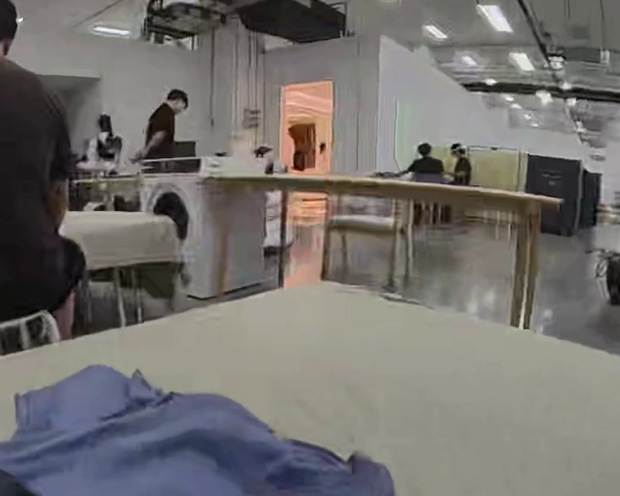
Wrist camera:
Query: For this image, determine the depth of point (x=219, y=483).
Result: approx. 37 centimetres
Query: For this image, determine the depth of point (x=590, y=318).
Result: approx. 283 centimetres
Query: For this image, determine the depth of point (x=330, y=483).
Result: approx. 38 centimetres
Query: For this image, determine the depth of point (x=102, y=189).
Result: approx. 352 centimetres
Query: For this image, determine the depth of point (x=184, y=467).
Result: approx. 38 centimetres
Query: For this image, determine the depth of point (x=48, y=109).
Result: approx. 96 centimetres
